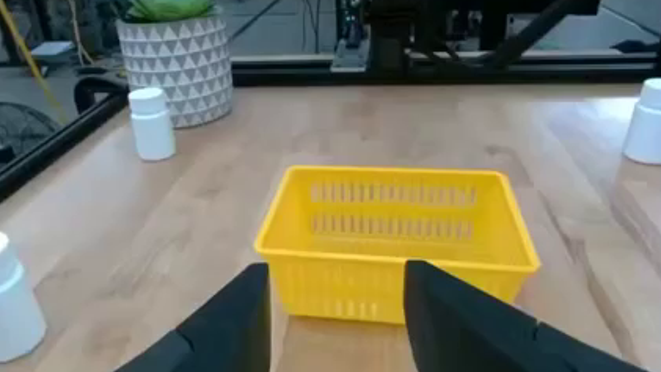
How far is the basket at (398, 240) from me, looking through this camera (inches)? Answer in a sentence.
By my estimate, the basket at (398, 240) is 14.9 inches from the camera.

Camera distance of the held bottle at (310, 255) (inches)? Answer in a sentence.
This photo doesn't show any held bottle.

